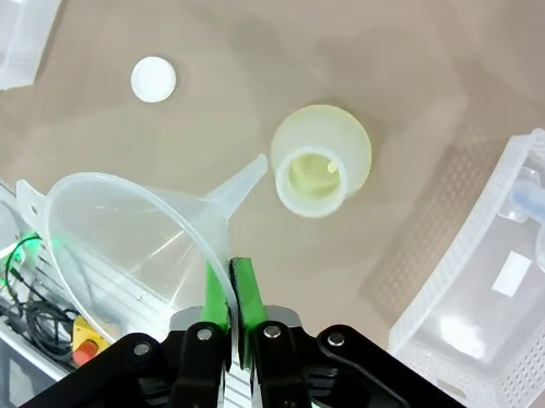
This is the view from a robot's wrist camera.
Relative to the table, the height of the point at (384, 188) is 0.000 meters.
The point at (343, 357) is 0.332 meters above the table.
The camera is 0.425 meters above the table.
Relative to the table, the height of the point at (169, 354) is 0.341 meters.
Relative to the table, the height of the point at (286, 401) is 0.354 meters.
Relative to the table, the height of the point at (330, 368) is 0.332 meters.
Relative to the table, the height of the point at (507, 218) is 0.000 meters.
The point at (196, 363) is 0.347 meters above the table.
